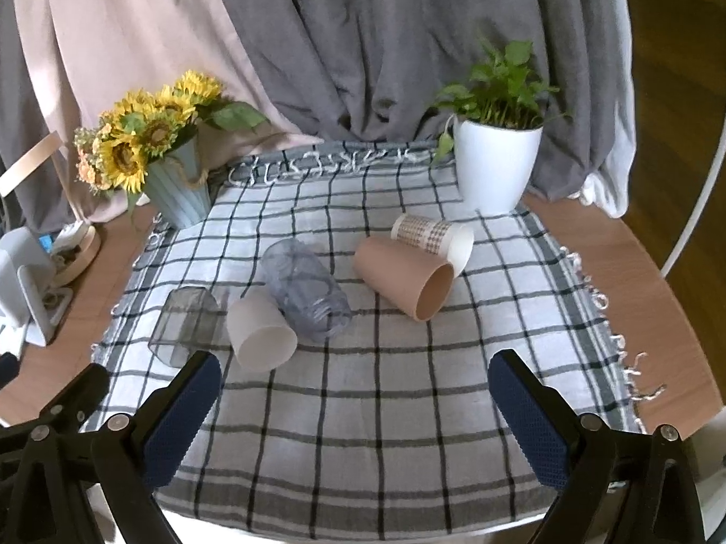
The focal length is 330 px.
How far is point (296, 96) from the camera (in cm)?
59.5
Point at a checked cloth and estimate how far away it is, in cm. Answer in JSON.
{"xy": [350, 425], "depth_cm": 29.2}
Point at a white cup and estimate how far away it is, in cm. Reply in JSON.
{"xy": [262, 330], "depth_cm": 31.1}
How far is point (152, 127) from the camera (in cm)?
38.6
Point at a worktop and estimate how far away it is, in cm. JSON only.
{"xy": [614, 256], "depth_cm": 40.3}
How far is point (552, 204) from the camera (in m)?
0.51
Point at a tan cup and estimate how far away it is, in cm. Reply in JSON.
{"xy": [405, 277], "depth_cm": 34.3}
